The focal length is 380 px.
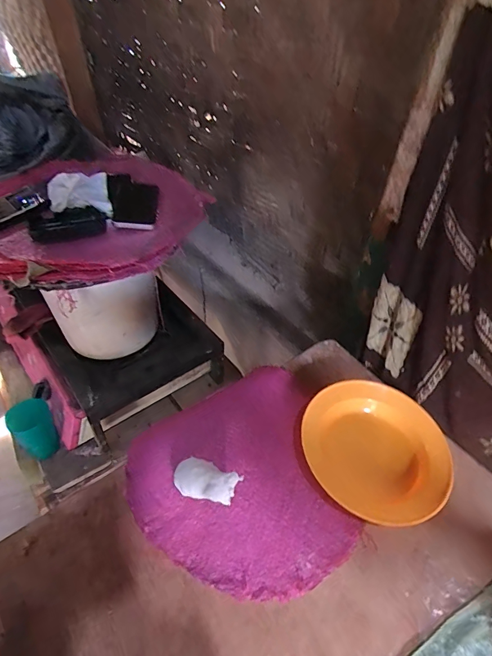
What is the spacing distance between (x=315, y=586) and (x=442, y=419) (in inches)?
13.12

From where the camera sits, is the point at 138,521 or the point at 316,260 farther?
the point at 316,260

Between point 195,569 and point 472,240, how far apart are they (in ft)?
1.744

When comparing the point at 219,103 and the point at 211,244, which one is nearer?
the point at 219,103

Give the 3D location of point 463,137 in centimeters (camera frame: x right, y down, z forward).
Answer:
(24.7, -21.6, 43.5)

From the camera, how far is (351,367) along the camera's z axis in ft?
2.377

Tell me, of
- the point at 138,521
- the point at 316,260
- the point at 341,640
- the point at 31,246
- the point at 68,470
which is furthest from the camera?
the point at 316,260

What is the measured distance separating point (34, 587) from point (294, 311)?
0.732 meters

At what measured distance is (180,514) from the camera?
1.700 ft

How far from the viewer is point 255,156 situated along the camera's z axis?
99.2 cm

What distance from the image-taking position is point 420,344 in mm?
605

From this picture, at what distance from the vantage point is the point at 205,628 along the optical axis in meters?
0.437

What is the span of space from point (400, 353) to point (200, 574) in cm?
44.8

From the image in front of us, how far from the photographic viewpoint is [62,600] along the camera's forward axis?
44.5 centimetres

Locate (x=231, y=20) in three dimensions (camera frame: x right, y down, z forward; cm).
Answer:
(-3.2, -65.6, 81.9)

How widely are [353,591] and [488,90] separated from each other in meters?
0.587

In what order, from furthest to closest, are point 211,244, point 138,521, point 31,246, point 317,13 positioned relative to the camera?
point 211,244, point 317,13, point 31,246, point 138,521

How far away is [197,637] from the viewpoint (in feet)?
1.417

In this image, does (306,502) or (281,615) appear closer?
(281,615)

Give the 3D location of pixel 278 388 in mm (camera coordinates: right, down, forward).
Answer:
(57, 104, 660)

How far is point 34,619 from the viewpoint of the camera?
0.434 metres

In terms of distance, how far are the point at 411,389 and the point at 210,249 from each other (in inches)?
28.23

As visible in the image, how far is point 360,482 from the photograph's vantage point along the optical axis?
0.563m
